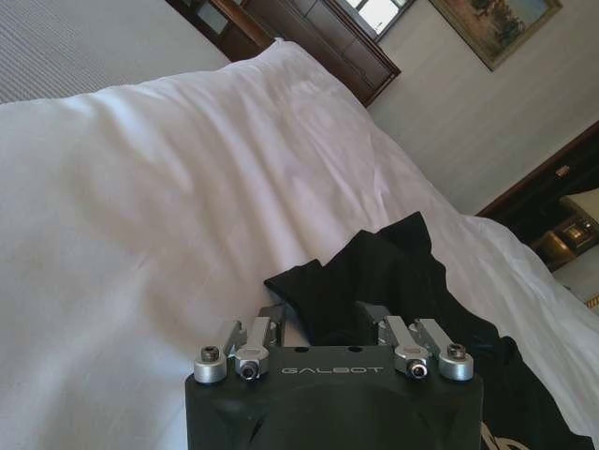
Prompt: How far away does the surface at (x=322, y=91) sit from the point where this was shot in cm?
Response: Close to 100.0 cm.

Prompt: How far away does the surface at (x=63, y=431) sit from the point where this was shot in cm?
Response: Close to 10.6 cm.

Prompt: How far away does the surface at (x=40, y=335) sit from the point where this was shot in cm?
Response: Close to 11.7 cm.

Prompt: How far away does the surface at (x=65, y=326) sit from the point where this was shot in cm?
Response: Close to 12.4 cm.

